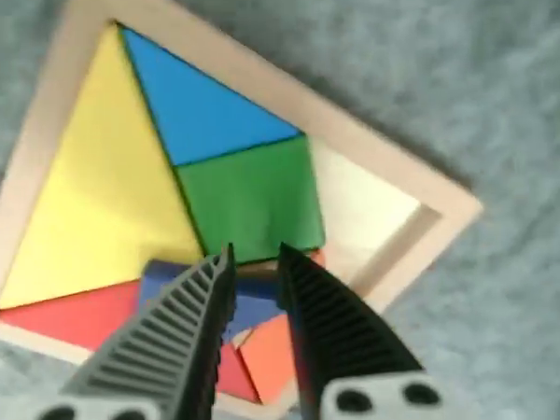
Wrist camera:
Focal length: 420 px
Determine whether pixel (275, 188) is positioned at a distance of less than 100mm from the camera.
Nope
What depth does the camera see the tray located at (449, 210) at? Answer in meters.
~0.128m
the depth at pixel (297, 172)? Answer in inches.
~4.8in
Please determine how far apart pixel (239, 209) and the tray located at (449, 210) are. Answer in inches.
~2.5in
